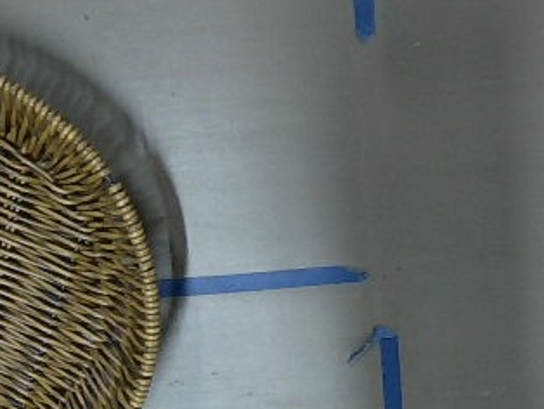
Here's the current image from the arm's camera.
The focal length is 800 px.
In camera coordinates, pixel (354, 156) has a depth of 15.8 in.
The 3D distance between pixel (238, 12) and pixel (456, 298) comes to 7.2 in.
From the viewpoint of this photo, pixel (340, 37) is 15.3 in away.
The z-distance from the camera to pixel (238, 12) is 15.3 in.
Pixel (501, 123) sits 15.5 in from the camera.
